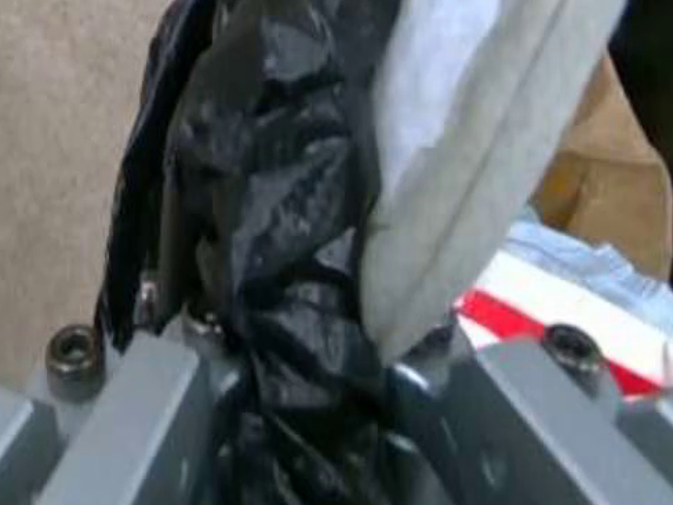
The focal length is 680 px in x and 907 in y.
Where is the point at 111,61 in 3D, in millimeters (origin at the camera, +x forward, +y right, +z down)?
(656, -230, -147)

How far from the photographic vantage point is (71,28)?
64.0cm

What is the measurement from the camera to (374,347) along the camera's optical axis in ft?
0.348

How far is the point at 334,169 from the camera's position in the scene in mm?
103

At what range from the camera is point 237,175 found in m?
0.099

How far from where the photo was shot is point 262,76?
0.098 meters

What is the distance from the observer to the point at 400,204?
103 mm

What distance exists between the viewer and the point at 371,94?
0.104 m

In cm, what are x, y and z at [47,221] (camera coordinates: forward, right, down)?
(55.6, -25.1, -1.9)

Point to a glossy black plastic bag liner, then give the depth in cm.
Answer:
(268, 119), 9.9 cm

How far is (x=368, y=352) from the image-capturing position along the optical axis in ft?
0.346
